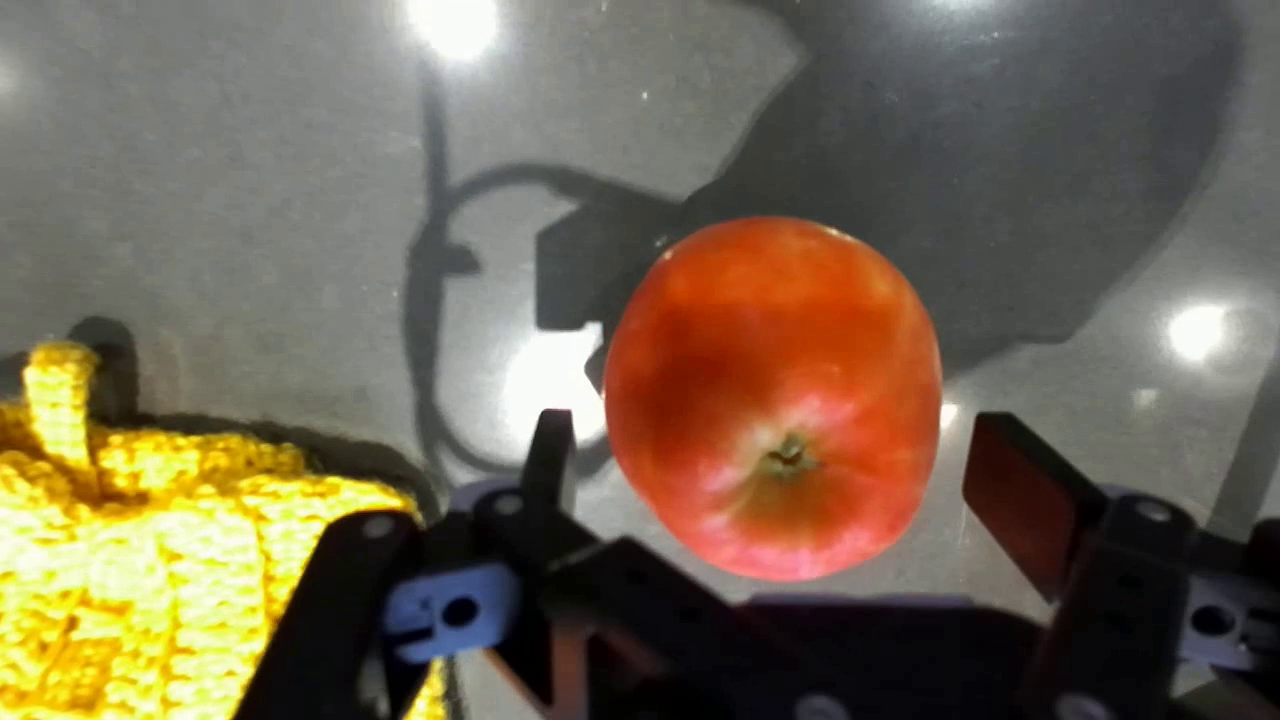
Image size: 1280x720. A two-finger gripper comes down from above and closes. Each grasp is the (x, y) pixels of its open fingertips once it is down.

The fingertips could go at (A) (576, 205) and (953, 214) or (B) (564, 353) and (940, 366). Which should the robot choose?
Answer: B

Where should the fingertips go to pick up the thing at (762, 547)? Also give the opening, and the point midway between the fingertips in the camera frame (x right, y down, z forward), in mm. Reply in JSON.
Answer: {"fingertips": [[593, 474], [929, 287]], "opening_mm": 90, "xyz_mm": [27, 5, 173]}

